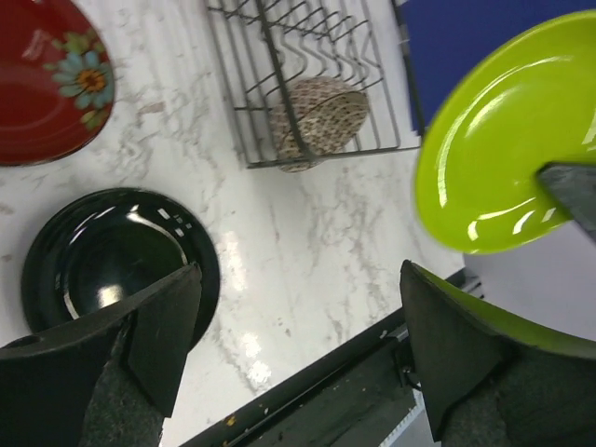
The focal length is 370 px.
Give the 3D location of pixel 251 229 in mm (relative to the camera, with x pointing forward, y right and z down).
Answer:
(398, -56, 5)

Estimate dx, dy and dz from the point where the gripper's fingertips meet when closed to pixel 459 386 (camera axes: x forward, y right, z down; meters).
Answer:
(-0.058, 0.041, 0.022)

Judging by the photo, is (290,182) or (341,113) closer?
(341,113)

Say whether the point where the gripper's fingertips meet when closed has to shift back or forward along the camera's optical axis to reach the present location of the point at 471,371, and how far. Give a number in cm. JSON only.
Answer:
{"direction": "back", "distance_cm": 6.5}

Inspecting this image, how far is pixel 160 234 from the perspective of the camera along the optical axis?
319 mm

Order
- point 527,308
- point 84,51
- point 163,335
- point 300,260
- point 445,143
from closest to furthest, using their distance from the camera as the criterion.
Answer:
point 163,335
point 445,143
point 84,51
point 300,260
point 527,308

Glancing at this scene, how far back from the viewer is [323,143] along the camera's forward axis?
416 millimetres

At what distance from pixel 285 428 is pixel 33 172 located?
33.5 centimetres

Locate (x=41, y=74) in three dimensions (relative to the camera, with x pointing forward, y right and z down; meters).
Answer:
(0.271, -0.197, -0.113)

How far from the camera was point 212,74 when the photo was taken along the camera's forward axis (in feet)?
1.285

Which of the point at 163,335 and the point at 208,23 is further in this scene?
the point at 208,23

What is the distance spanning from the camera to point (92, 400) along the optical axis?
0.240ft

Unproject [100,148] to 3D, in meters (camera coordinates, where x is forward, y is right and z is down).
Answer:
(0.299, -0.168, -0.063)

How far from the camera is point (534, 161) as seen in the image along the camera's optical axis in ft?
0.769

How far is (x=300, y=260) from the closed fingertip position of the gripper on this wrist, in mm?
295

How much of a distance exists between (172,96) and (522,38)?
0.297 m

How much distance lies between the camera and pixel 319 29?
0.544m

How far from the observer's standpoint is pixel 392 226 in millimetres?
603

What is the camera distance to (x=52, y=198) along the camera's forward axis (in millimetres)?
271

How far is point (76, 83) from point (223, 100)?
5.74 inches

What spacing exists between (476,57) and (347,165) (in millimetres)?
321

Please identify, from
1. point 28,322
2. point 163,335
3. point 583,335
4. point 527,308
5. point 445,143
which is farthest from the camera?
point 527,308

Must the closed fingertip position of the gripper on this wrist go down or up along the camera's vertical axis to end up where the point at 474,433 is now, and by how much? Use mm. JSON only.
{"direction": "down", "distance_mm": 30}

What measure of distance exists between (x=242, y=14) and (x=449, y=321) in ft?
1.489

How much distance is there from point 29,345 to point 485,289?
0.897 m

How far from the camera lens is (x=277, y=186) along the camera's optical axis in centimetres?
43.4

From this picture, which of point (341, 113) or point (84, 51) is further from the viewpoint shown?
point (341, 113)
